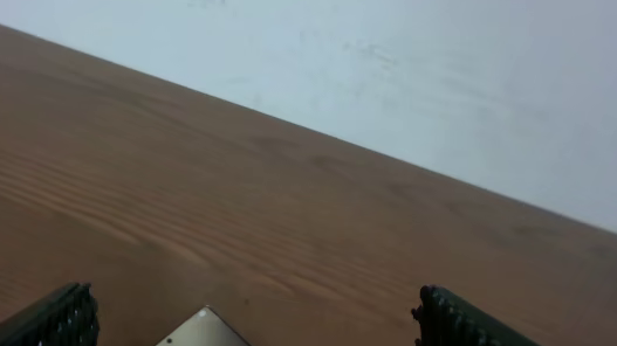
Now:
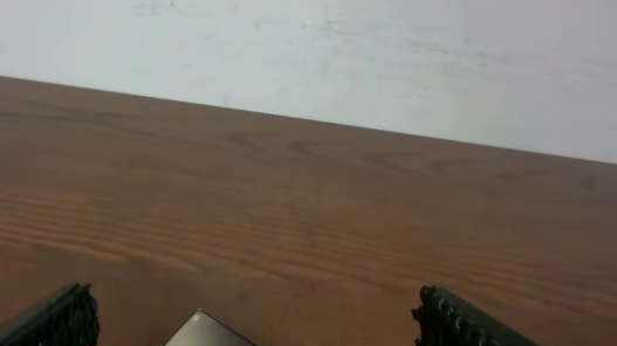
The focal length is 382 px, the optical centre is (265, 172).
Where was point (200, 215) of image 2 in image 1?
[217, 212]
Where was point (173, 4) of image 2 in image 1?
[224, 0]
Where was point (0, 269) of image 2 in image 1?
[18, 228]
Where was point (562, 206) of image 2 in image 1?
[571, 270]
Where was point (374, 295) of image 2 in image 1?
[377, 323]
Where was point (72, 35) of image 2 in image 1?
[119, 12]
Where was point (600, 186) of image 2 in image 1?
[611, 257]
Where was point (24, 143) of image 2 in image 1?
[55, 108]
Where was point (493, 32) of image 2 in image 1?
[532, 85]
